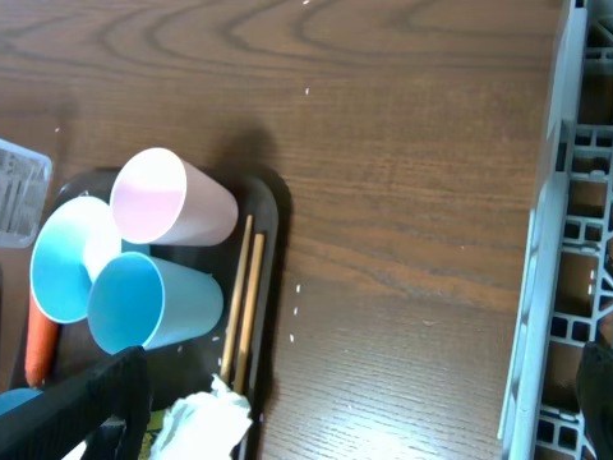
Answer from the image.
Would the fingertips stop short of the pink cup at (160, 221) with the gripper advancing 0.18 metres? yep
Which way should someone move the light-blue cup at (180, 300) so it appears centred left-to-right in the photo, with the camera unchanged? right
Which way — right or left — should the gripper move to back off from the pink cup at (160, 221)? right
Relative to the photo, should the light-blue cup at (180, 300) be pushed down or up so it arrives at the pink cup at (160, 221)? up
